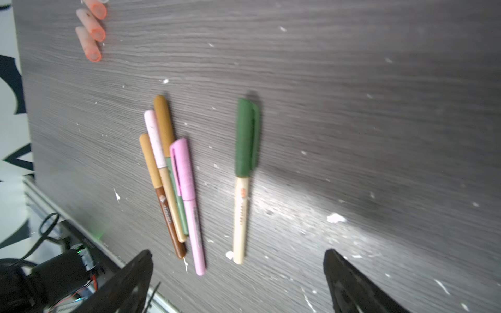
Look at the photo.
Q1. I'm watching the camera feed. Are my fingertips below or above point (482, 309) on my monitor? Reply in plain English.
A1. The fingertips appear above point (482, 309) in the picture.

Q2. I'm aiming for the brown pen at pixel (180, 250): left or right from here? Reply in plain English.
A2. With respect to the fingers, the brown pen at pixel (180, 250) is located on the left.

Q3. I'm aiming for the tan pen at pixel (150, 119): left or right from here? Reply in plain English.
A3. With respect to the fingers, the tan pen at pixel (150, 119) is located on the left.

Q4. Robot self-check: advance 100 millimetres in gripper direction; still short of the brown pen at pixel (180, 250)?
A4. no

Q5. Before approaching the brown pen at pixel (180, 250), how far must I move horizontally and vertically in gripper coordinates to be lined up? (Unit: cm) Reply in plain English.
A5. To center the brown pen at pixel (180, 250) on the tool axis, the gripper moves 7.1 centimetres to the left and 8.9 centimetres down.

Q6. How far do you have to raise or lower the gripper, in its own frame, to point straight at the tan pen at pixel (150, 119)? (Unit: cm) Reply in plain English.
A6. The TCP, moving up or down in the tool frame to center on the tan pen at pixel (150, 119), needs to go 4.0 centimetres up.

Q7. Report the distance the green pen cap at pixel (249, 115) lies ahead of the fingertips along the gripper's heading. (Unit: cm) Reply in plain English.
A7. Projected onto the approach axis, the distance from the fingertips to the green pen cap at pixel (249, 115) comes to 7.1 centimetres.

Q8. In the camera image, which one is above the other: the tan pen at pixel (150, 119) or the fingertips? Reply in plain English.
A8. The tan pen at pixel (150, 119) appears above the fingertips in the camera image.

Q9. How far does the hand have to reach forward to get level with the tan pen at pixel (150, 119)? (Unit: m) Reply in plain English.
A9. The gripper's remaining advance to be level with the tan pen at pixel (150, 119) is 0.117 metres.

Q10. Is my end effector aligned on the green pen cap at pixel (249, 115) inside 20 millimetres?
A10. no

